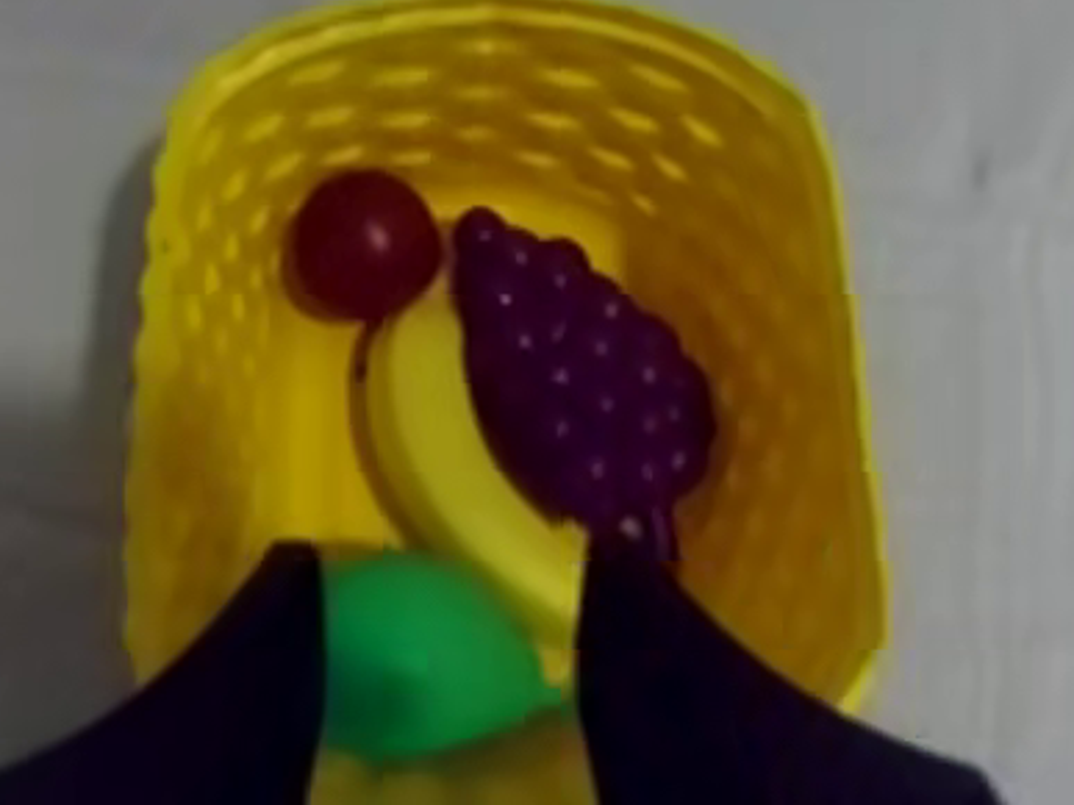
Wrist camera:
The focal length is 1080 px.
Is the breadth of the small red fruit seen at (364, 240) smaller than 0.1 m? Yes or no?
Yes.
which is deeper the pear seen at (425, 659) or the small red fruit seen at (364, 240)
The small red fruit.
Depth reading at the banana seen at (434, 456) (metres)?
Around 0.340 m.
